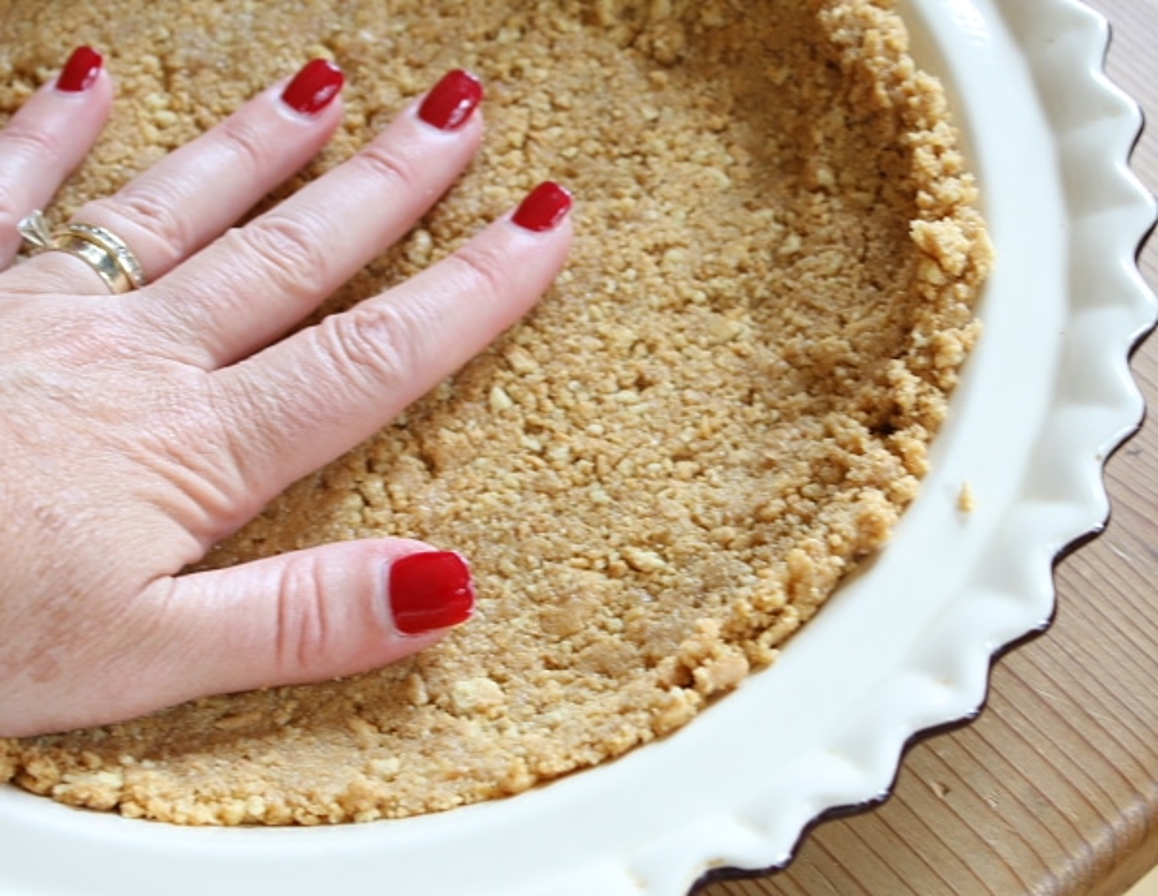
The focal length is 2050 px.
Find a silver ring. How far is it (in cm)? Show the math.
Location: (87, 250)
Edges: (22, 221), (145, 279)
Apparent span = √((145 − 22)² + (279 − 221)²) = 136 px
Actual span ≈ 2.3 cm
Depth = focal length × actual span ÷ apparent span = 2050 × 2.3 ÷ 136 = 34.7 cm
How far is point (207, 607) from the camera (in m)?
0.309
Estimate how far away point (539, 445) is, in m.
0.340
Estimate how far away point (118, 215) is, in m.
0.350
